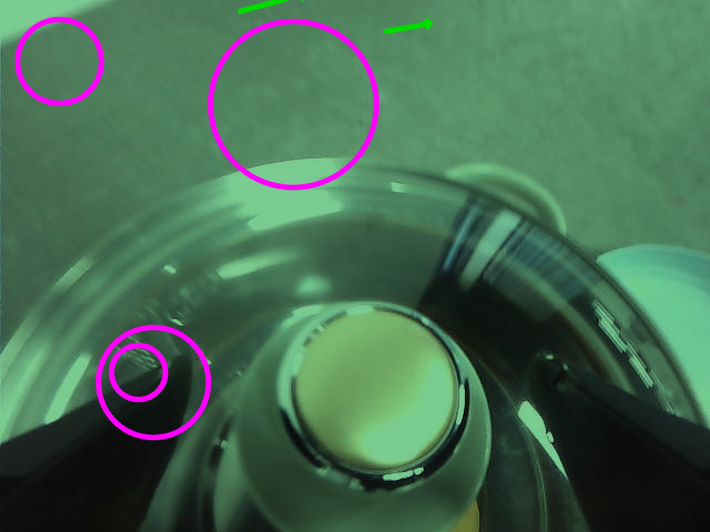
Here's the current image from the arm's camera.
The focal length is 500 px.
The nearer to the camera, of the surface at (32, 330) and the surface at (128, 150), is the surface at (32, 330).
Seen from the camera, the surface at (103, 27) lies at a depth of 47 cm.
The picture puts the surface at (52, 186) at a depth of 37 cm.
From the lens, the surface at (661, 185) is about 43 cm away.
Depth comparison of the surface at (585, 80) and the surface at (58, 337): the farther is the surface at (585, 80).
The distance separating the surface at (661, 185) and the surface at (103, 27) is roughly 52 cm.
